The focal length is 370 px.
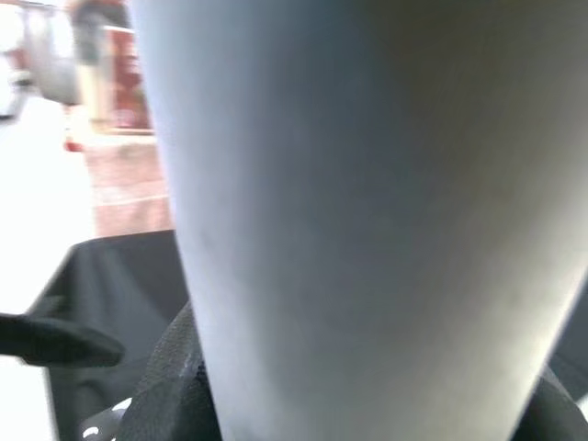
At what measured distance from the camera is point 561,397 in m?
0.07

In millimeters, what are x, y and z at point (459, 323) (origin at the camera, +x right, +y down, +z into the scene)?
(22, 14, 49)

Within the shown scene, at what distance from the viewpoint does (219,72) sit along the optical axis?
0.127 feet

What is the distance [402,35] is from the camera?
0.03 metres

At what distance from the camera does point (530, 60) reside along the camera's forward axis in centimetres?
3.5

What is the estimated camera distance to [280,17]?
3.4cm

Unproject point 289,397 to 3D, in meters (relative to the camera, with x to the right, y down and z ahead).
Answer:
(-0.001, 0.029, 0.059)

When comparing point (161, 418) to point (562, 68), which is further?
point (161, 418)

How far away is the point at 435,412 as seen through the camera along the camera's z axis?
56 millimetres

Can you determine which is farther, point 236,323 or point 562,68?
point 236,323

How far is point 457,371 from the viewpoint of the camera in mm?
53

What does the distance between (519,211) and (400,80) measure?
21mm

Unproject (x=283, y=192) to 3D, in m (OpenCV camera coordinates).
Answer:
(-0.001, -0.003, 0.043)

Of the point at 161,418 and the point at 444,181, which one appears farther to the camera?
the point at 161,418

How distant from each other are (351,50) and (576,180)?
0.094ft

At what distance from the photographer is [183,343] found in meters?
0.07

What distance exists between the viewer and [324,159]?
0.133 feet

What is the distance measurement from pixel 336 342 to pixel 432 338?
1.3 centimetres

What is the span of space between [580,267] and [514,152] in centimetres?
2.3
